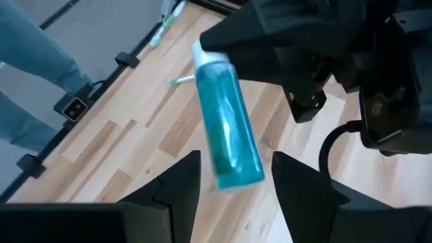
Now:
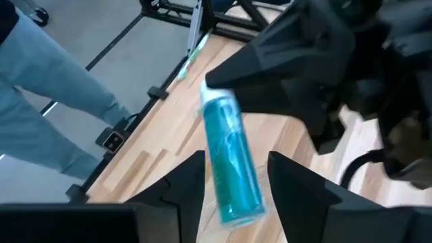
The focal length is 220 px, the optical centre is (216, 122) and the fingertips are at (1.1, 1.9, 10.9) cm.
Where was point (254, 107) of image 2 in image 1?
[246, 74]
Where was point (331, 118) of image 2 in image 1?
[317, 88]
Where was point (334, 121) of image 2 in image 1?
[319, 92]
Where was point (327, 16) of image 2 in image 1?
out of view
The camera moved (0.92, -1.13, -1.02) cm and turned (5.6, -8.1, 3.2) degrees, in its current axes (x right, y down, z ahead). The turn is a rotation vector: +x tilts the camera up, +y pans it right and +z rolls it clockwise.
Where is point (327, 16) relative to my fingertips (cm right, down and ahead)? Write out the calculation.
Same point in image 1: out of view, so can't triangulate
Depth ≈ 10.6 cm
Right of the camera = (x - centre x) · depth / focal length = (327 - 216) · 10.6 / 220 = 5.3 cm
Down from the camera = (y - centre y) · depth / focal length = (16 - 122) · 10.6 / 220 = -5.1 cm
Offset = (right, down, depth) - fingertips = (5.3, -5.1, 10.6) - (1.1, 1.9, 10.9) = (4.2, -7.0, -0.3) cm
Between the fingers? no
